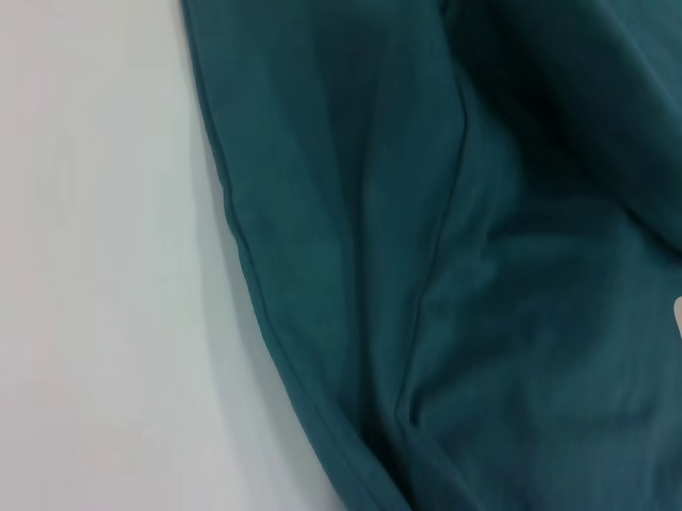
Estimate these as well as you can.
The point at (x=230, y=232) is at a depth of 216 mm.
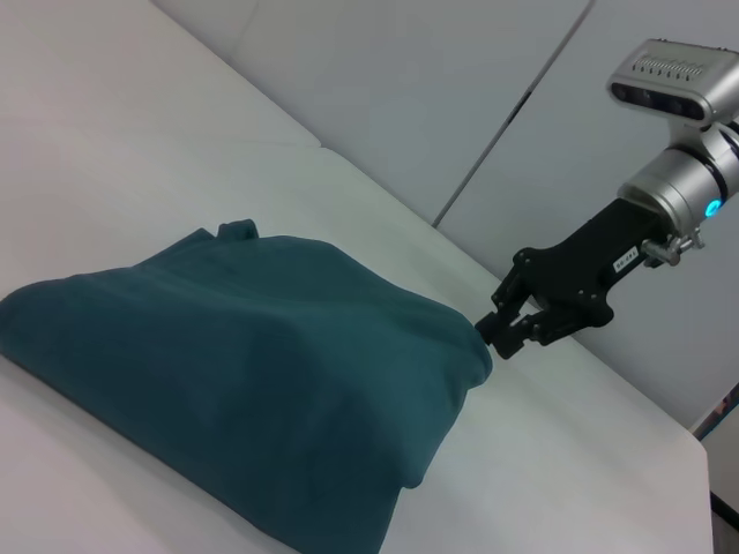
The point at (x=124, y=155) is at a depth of 546 mm.
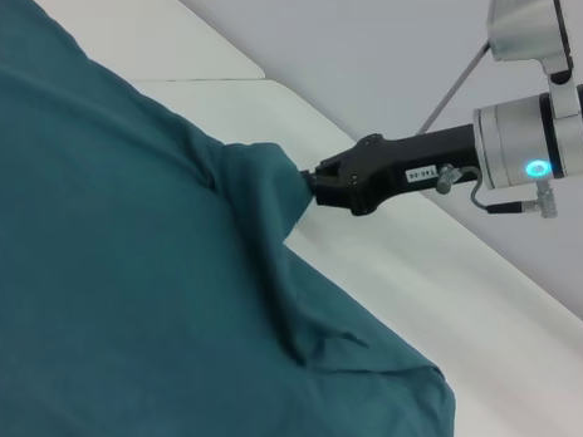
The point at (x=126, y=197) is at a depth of 482 mm.
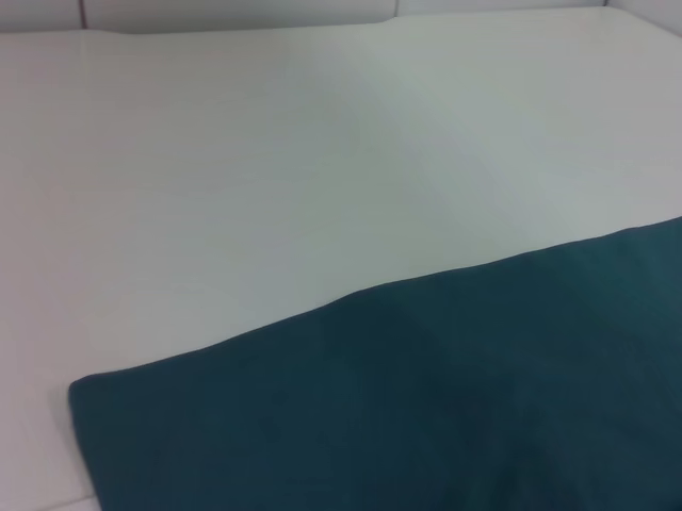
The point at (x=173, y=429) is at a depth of 328 mm.
